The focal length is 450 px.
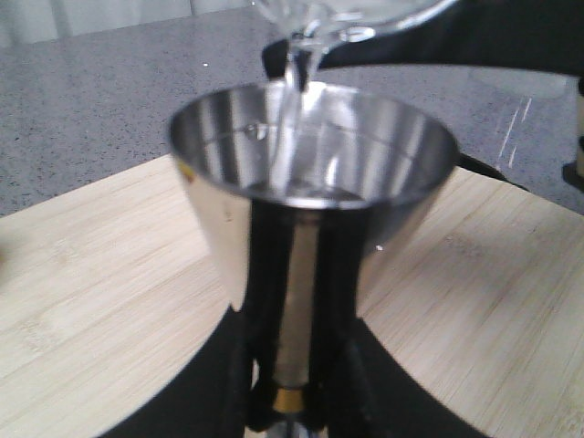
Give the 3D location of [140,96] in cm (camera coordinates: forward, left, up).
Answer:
(42.7, 14.3, 9.8)

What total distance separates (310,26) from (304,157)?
0.036 metres

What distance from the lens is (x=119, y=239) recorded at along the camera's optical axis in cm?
24.2

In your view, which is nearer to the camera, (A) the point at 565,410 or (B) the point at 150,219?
(A) the point at 565,410

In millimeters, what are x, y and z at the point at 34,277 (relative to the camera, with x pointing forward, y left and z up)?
(216, 123, -37)

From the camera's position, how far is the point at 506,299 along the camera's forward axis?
0.737ft

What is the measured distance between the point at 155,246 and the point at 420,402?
0.637ft

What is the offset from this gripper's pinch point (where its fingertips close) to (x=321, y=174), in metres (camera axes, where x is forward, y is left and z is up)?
(0.002, -0.008, 0.040)

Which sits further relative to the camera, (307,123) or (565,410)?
(565,410)

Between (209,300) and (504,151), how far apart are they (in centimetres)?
29.8

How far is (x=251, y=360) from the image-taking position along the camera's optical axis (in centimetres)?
8.3

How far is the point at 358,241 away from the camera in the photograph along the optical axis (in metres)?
0.067

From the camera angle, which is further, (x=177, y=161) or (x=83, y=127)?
(x=83, y=127)

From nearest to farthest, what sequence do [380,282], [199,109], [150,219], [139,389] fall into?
1. [199,109]
2. [139,389]
3. [380,282]
4. [150,219]

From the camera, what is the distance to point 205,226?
7.9 cm

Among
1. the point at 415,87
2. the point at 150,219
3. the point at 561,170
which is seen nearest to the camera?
the point at 150,219

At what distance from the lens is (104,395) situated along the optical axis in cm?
17.2

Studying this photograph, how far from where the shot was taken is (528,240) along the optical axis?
0.865 ft

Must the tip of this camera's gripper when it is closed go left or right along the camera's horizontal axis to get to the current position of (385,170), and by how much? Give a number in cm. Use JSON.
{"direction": "right", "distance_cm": 2.4}

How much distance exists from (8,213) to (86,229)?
71 mm

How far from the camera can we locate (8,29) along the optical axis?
507mm

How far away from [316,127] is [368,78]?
415mm

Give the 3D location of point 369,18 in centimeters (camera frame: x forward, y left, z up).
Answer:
(8.6, -1.4, 3.4)

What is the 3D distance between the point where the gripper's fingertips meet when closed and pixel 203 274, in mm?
118

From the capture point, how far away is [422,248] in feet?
0.825

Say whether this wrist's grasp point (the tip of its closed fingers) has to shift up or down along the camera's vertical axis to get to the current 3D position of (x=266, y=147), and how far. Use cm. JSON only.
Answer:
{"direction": "up", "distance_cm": 4.6}

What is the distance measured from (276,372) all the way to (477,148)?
0.360 metres
